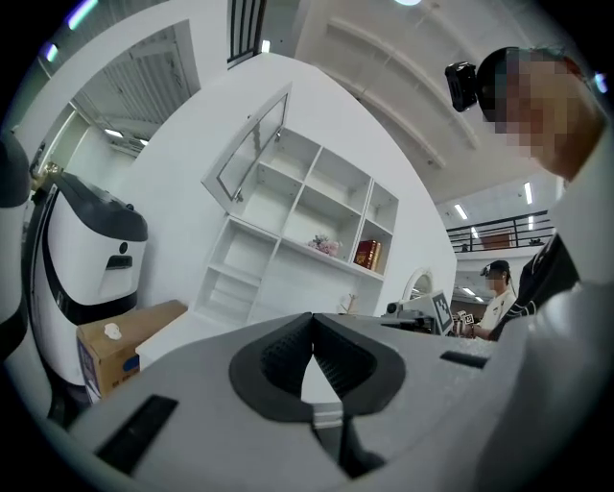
<question>which one closer to camera, the point at x=219, y=194 or the point at x=349, y=304? Reply in plain English.</question>
<answer>It's the point at x=219, y=194.</answer>
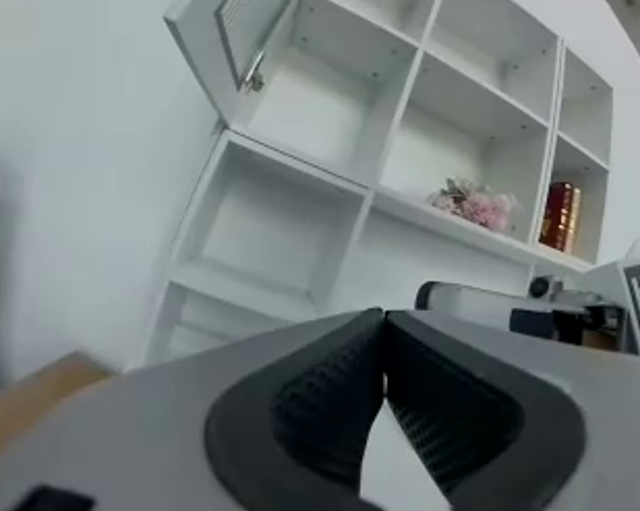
<question>which one closer to camera, the point at x=320, y=98 or the point at x=392, y=94? Reply in plain English.</question>
<answer>It's the point at x=392, y=94.</answer>
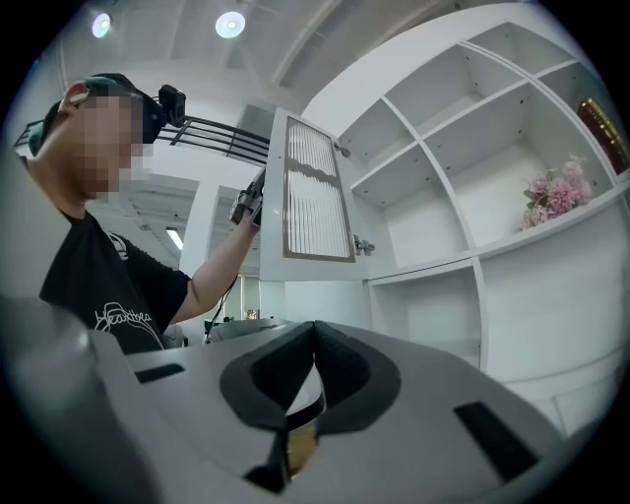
<question>which one closer to camera, the point at x=201, y=194 or the point at x=310, y=161? Reply in plain English.</question>
<answer>It's the point at x=310, y=161.</answer>
